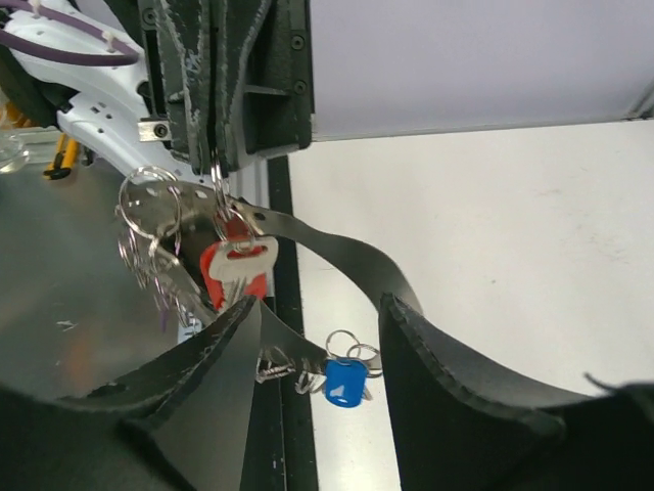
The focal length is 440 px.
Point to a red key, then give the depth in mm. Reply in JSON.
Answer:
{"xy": [234, 268], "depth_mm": 146}

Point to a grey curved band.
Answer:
[339,257]

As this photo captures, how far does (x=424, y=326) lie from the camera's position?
0.370 feet

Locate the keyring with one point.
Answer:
(149, 219)

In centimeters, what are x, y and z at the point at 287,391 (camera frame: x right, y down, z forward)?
(-4.9, 17.9, 54.1)

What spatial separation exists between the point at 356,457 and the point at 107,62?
46.3 cm

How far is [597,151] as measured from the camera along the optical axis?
0.760 metres

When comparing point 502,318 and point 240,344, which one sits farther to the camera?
point 502,318

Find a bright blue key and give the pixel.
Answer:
(344, 382)

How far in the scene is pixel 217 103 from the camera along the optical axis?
0.447ft

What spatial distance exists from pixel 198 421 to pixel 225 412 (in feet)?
0.069

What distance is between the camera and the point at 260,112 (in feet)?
0.621

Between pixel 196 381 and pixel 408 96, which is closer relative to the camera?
pixel 196 381

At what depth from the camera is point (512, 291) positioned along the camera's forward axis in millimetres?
617

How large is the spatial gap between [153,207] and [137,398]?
74mm

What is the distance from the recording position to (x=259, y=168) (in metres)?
0.729

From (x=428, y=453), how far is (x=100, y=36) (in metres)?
0.385

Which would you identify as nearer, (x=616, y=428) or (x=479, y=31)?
(x=616, y=428)

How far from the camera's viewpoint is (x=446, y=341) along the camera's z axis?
0.102 m

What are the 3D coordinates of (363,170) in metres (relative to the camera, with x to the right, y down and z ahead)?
(0.059, -0.124, 0.729)

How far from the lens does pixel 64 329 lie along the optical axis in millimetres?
574
